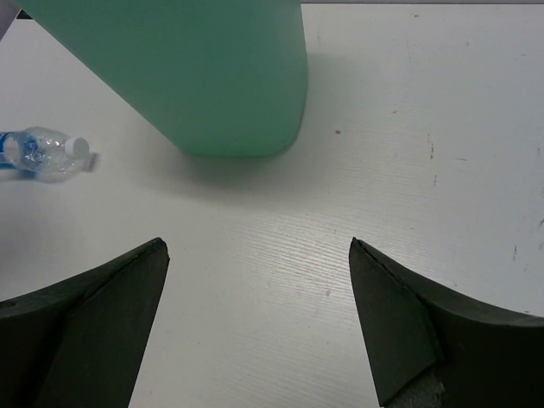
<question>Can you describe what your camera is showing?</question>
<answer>A large smooth green object is at the top of a scuffed white surface, with a clear plastic bottle lying on its side at the left and two dark gripper fingers in the foreground.</answer>
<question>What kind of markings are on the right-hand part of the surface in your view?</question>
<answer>small dark scuffs and specks</answer>
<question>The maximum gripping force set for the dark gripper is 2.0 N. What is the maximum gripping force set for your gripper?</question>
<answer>2.0 N</answer>
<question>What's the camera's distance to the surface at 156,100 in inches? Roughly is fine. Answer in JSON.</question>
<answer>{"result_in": 13}</answer>
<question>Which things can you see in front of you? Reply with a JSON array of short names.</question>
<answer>["large green object", "plastic bottle", "white surface", "dark gripper fingers"]</answer>
